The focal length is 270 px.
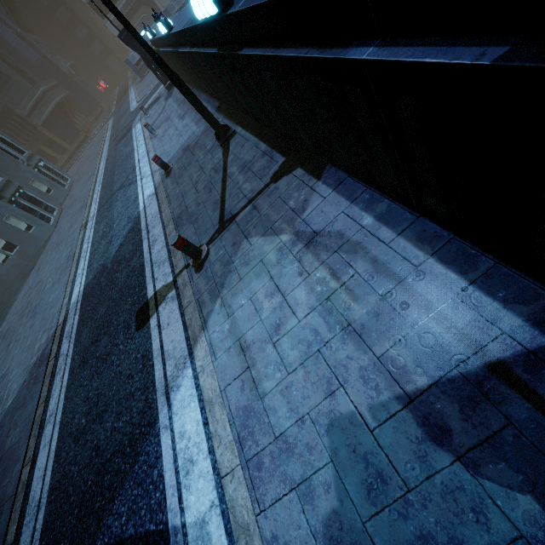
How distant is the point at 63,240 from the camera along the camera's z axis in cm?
1349

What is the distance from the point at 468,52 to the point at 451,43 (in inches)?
5.6

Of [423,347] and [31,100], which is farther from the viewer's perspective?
[31,100]

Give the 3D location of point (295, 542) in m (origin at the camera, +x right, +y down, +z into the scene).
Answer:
(0.18, 2.15, 2.16)

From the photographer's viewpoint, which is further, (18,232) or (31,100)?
(31,100)

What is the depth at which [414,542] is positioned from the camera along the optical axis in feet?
5.83

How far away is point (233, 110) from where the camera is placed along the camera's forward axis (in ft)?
25.0

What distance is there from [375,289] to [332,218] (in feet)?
3.95

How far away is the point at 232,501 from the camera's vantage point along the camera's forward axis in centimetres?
259

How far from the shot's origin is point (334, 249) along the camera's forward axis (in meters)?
3.27

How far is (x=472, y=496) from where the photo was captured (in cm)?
172

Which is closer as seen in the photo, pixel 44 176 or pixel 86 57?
pixel 44 176

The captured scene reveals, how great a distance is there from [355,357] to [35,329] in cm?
1109

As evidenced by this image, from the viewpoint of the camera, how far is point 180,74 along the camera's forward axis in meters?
12.8

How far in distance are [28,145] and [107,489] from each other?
4539 cm

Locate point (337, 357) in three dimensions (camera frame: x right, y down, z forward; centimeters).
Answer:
(63, 82, 264)

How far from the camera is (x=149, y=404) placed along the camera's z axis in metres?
3.99

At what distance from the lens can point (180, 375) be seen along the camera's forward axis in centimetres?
388

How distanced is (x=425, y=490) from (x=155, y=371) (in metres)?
3.75

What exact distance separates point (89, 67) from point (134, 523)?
256 feet

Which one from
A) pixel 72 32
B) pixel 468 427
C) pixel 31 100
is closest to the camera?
pixel 468 427

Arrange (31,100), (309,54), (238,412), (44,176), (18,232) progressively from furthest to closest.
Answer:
(31,100)
(44,176)
(18,232)
(238,412)
(309,54)

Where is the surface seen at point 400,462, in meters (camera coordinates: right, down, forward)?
(0.94, 1.40, 2.00)
